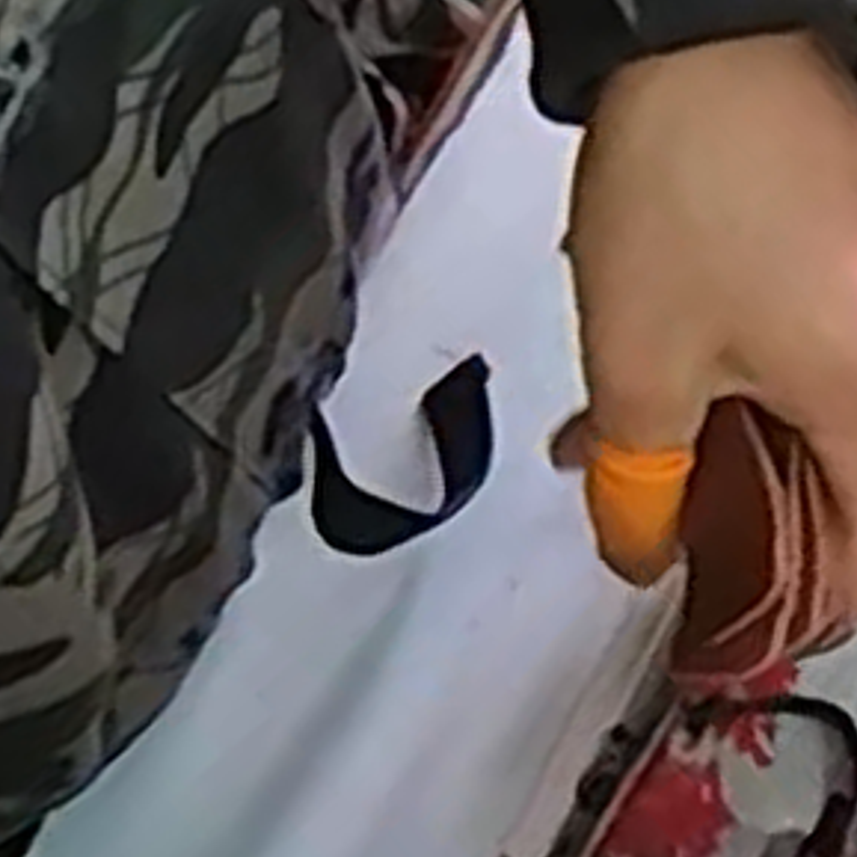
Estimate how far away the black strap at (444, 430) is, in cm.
54.6
